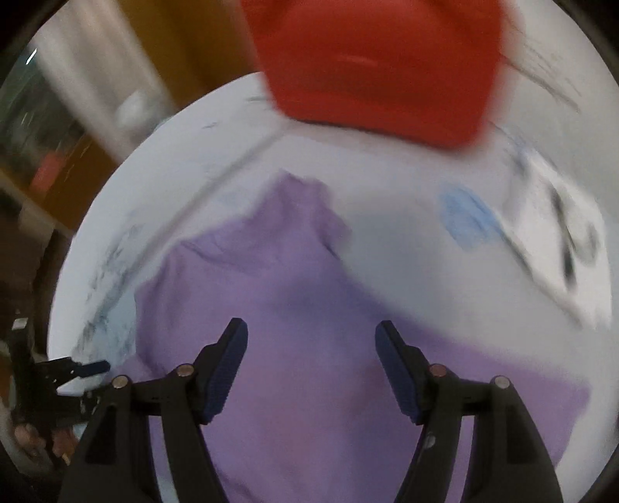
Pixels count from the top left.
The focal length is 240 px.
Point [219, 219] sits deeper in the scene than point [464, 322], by 3.7 inches.
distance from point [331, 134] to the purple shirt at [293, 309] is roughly 9.2 inches
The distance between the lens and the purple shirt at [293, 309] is 8.0 inches.
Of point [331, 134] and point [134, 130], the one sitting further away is point [134, 130].
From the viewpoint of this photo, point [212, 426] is 6.7 inches away.
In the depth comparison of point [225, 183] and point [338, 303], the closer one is point [338, 303].
